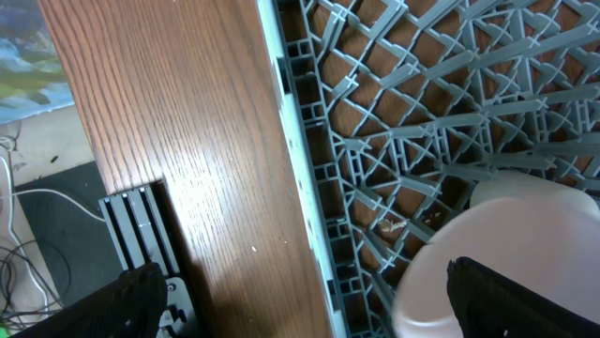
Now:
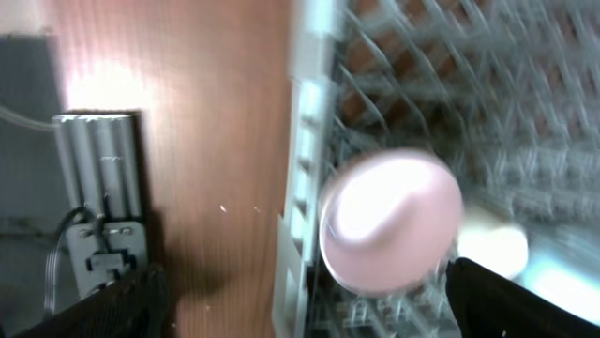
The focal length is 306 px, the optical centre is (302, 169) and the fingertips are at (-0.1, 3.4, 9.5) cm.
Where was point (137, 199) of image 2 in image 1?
[174, 256]
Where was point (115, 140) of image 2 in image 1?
[146, 208]
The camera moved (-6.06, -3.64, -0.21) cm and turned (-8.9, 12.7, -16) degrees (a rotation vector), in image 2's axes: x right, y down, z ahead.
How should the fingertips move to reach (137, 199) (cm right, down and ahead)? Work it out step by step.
Same point in image 1: (174, 256)
Lens distortion: small
With the camera's turn undone = (174, 256) rotated by (8.9, -12.7, 16) degrees = (74, 163)
Parallax in x = 74 − 137 = -63 px
Pixels from centre = 74 − 302 = -228 px
Depth = (focal length × move right − pixels from centre × move ahead) ÷ parallax = (306 × (-6.06) − (-228) × (-0.21)) ÷ (-63) = (-1854.36 − 47.88) ÷ (-63) = -1902.24 ÷ (-63) = 30.2 cm
Right of the camera = (x − centre x) × depth ÷ focal length = (137 − 302) × 30.2 ÷ 306 = -16.3 cm
Down from the camera = (y − centre y) × depth ÷ focal length = (199 − 169) × 30.2 ÷ 306 = 3.0 cm
Offset = (right, down, depth) − fingertips = (-16.3, 3.0, 30.2) − (-0.1, 3.4, 9.5) = (-16.2, -0.4, 20.7) cm
Would the fingertips close on that exact spot? no
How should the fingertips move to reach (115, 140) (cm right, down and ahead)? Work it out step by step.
Same point in image 1: (146, 208)
Lens distortion: small
With the camera's turn undone = (146, 208) rotated by (8.9, -12.7, 16) degrees = (49, 101)
Parallax in x = 49 − 115 = -66 px
Pixels from centre = 49 − 302 = -253 px
Depth = (focal length × move right − pixels from centre × move ahead) ÷ parallax = (306 × (-6.06) − (-253) × (-0.21)) ÷ (-66) = (-1854.36 − 53.13) ÷ (-66) = -1907.49 ÷ (-66) = 28.9 cm
Right of the camera = (x − centre x) × depth ÷ focal length = (115 − 302) × 28.9 ÷ 306 = -17.7 cm
Down from the camera = (y − centre y) × depth ÷ focal length = (140 − 169) × 28.9 ÷ 306 = -2.7 cm
Offset = (right, down, depth) − fingertips = (-17.7, -2.7, 28.9) − (-0.1, 3.4, 9.5) = (-17.6, -6.1, 19.4) cm
Would the fingertips close on that exact spot? no
